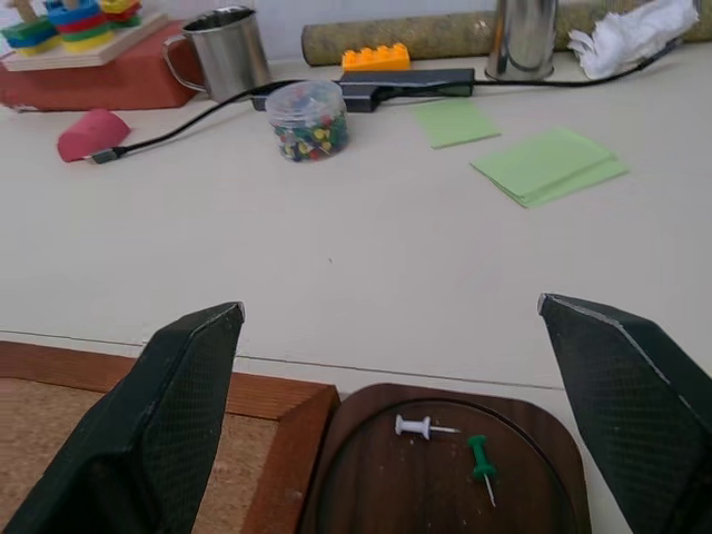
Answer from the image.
> Say the depth of the spot at <468, 452>.
Roughly 16.1 centimeters
> Report the point-to-point distance between the spot at <66, 398> and the spot at <185, 60>.
Roughly 39.7 centimeters
> In the actual world, the spot at <468, 452> is how far from the spot at <424, 68>?
Roughly 42.4 centimeters
